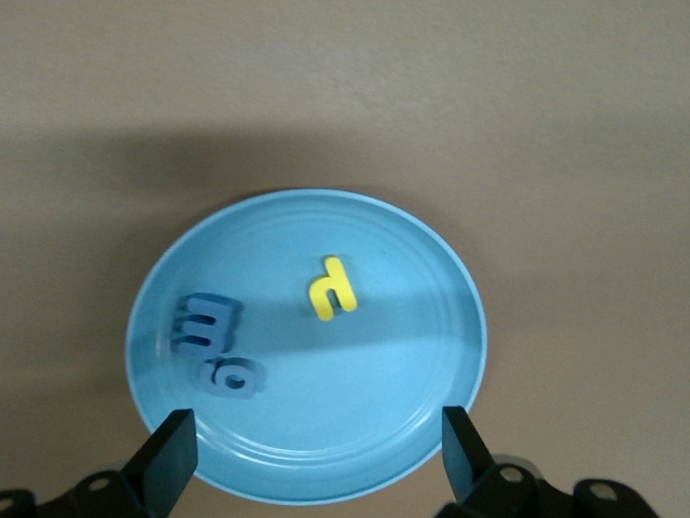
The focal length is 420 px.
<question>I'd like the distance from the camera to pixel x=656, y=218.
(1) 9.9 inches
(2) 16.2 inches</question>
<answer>(1)</answer>
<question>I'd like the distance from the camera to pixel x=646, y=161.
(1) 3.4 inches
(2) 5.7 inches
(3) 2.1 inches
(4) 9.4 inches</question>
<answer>(4)</answer>
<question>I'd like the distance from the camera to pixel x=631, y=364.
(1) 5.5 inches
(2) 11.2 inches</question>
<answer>(2)</answer>
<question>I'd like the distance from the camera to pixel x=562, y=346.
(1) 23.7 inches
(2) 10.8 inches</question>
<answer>(2)</answer>
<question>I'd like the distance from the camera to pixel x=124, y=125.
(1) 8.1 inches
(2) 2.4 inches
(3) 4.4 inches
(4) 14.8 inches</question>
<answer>(1)</answer>
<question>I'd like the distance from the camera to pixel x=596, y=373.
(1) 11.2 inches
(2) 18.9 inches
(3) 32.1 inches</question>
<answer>(1)</answer>
